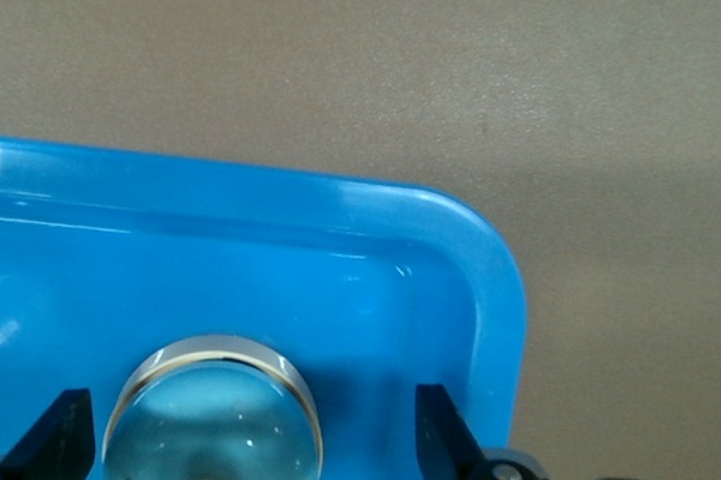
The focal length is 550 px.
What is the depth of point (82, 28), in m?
0.16
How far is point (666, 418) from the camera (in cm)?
18.6
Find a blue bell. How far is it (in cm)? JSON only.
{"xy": [214, 435], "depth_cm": 13.5}
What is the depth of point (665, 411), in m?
0.18
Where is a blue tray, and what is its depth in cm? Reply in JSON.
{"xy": [457, 266], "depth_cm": 14.1}
